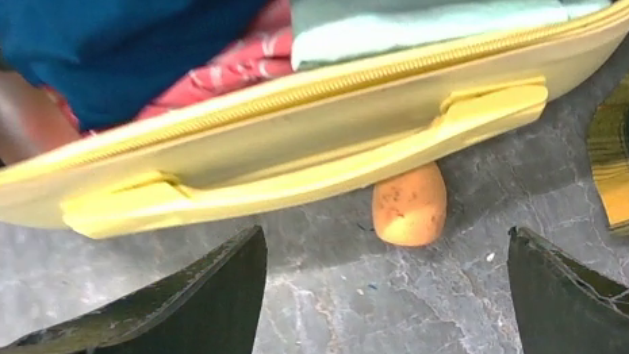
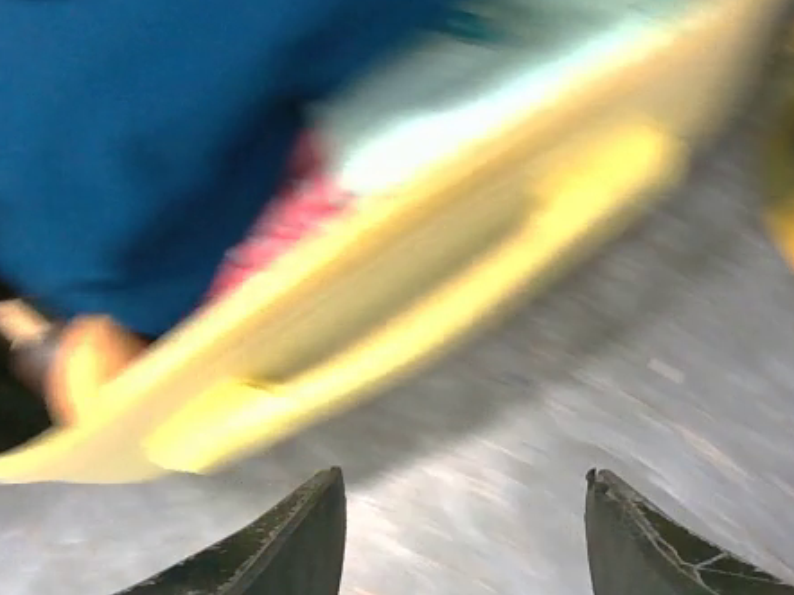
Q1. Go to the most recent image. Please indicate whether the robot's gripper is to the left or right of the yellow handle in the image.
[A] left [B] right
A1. [A] left

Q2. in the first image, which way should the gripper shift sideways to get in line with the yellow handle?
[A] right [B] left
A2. [B] left

